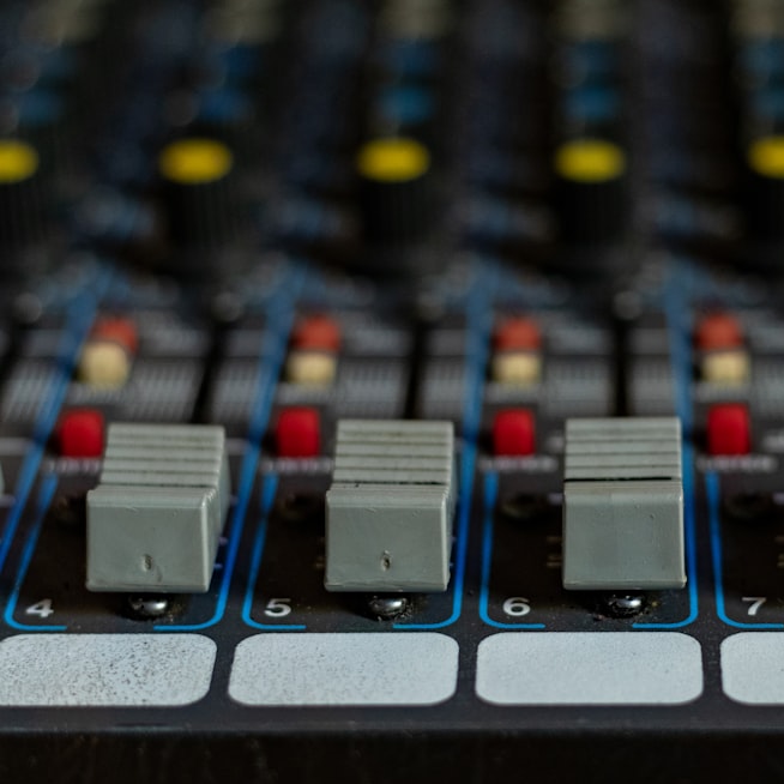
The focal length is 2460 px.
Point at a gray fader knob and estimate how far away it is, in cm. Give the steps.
Location: (623, 505)
Edge pixels: (622, 588), (625, 418)
Size in the image = √((625 - 622)² + (588 - 418)²) = 170 px
Actual size ≈ 1.8 cm
Depth = focal length × actual size / size in the image = 2460 × 1.8 / 170 = 26.0 cm
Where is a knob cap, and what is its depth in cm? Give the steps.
Location: (198, 194)
Edge pixels: (192, 138), (204, 249)
Size in the image = √((204 - 192)² + (249 - 138)²) = 112 px
Actual size ≈ 1.4 cm
Depth = focal length × actual size / size in the image = 2460 × 1.4 / 112 = 30.8 cm
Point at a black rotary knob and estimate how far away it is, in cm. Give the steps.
Location: (396, 192)
Edge pixels: (394, 137), (396, 247)
Size in the image = √((396 - 394)² + (247 - 137)²) = 110 px
Actual size ≈ 1.4 cm
Depth = focal length × actual size / size in the image = 2460 × 1.4 / 110 = 31.3 cm
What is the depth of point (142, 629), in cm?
25.8
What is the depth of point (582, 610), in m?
0.260
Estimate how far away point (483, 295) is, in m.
0.304
